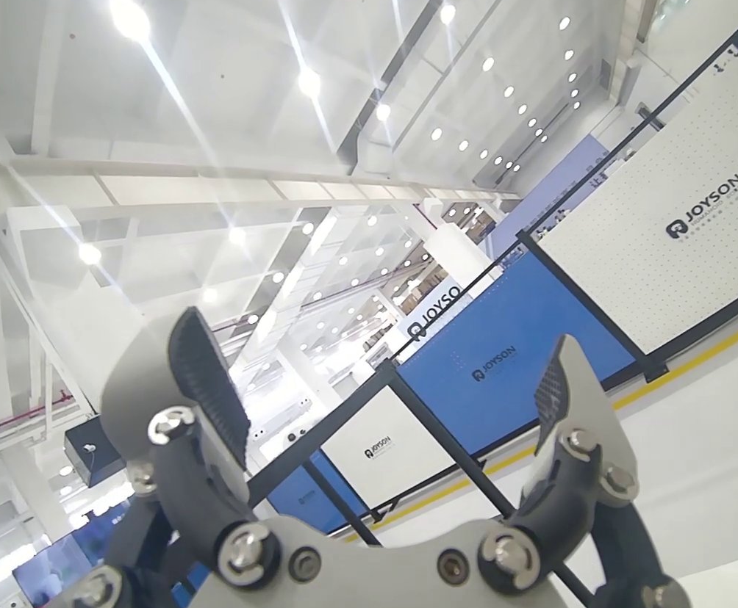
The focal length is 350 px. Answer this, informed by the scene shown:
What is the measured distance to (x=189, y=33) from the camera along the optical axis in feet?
19.441

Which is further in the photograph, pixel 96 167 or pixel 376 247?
pixel 376 247

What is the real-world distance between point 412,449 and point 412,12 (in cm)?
960.5

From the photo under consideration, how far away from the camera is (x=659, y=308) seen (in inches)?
76.13

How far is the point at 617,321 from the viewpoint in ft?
6.774

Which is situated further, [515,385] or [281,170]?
[281,170]

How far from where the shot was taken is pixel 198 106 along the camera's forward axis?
6.955m

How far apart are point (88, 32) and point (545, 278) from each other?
7114 mm

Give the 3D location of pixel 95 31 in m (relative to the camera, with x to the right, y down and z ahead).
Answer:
(-4.090, -4.073, 5.080)

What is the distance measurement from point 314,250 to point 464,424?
8.914m

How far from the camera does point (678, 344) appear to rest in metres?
1.917

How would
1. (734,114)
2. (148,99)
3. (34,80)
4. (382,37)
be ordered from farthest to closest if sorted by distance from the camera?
(382,37), (148,99), (34,80), (734,114)

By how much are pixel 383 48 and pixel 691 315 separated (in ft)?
30.159

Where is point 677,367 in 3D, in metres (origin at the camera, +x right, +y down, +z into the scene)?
(1.767, 0.363, 1.892)

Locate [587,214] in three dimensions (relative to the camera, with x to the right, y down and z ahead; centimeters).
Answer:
(127.9, -52.5, 202.6)

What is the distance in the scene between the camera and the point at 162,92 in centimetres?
631.9

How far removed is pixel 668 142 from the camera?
5.704ft

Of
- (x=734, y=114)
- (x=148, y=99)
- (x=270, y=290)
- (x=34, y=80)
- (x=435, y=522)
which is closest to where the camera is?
(x=734, y=114)

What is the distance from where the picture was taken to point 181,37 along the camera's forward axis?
5.895 metres

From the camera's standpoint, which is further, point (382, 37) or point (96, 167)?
point (382, 37)

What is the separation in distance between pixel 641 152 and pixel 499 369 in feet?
5.115

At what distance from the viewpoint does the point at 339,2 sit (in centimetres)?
703.6

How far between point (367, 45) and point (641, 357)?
897.7cm
